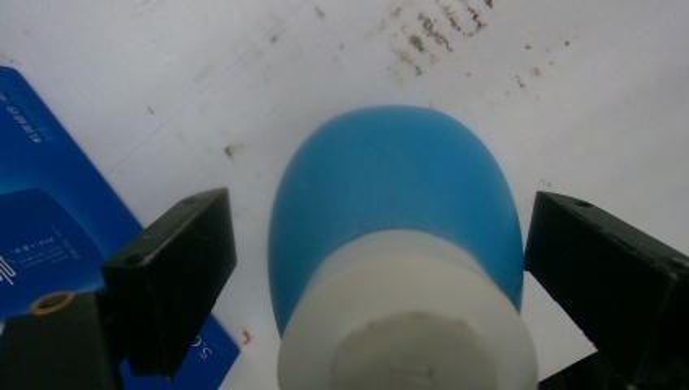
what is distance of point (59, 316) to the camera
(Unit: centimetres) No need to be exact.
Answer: The camera is 6 centimetres from point (59, 316).
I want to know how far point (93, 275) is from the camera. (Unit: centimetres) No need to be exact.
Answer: Looks like 19 centimetres.
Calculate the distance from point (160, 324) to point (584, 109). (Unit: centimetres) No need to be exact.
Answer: My estimate is 24 centimetres.
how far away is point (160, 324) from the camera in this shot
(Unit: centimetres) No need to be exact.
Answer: It's 7 centimetres away.
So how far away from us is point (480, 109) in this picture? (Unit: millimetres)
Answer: Approximately 214 millimetres.
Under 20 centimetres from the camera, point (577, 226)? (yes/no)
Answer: Yes.
